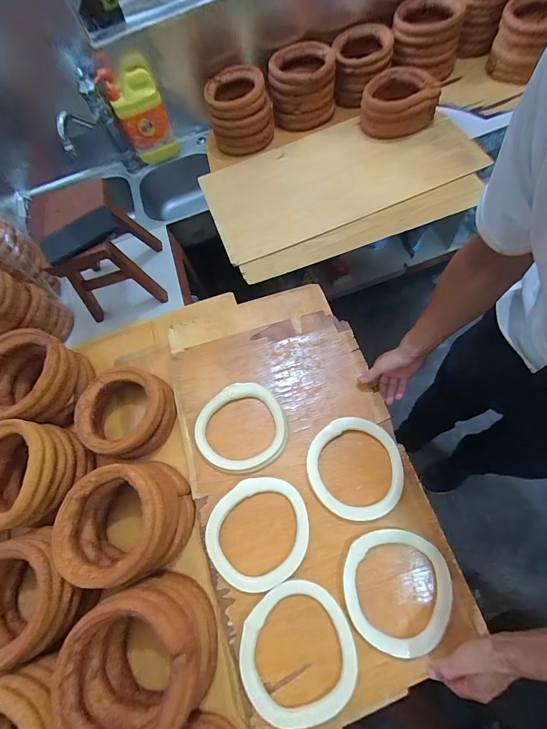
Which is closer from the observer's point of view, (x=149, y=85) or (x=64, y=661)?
(x=64, y=661)

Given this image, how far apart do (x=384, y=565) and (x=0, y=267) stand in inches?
42.26

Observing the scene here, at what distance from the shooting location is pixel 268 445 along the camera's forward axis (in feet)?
2.290

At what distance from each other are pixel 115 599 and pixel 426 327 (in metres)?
0.705

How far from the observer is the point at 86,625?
1.575ft

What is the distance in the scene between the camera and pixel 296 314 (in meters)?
0.835

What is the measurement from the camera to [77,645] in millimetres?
487

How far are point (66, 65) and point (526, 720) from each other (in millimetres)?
2223

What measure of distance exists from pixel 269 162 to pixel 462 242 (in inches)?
41.43

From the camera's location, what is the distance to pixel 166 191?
4.035 feet

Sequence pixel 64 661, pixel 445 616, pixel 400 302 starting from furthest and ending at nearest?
pixel 400 302 > pixel 445 616 > pixel 64 661

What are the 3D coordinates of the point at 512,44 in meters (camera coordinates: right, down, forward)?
(0.731, -0.980, 0.964)

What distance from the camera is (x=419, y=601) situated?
574 mm

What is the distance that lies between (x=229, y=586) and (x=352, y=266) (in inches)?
51.77

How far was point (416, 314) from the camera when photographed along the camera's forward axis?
1.695 metres

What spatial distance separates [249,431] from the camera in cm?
70.9

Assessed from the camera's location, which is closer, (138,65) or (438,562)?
(438,562)

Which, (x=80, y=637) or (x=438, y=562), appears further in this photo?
(x=438, y=562)

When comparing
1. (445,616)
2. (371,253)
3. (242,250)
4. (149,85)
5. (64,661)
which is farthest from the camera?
(371,253)

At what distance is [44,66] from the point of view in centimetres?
102.2

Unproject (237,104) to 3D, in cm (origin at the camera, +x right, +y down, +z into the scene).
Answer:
(-11.3, -80.9, 97.8)

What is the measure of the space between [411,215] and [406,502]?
761mm

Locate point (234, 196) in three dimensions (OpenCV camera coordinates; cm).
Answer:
(-12.1, -52.7, 98.5)
